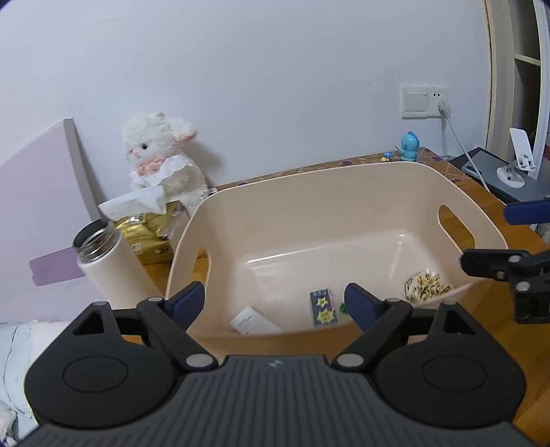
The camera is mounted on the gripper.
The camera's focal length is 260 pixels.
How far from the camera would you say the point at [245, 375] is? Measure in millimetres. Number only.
54
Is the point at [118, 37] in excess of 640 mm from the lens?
No.
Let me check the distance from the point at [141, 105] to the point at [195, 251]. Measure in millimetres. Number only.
407
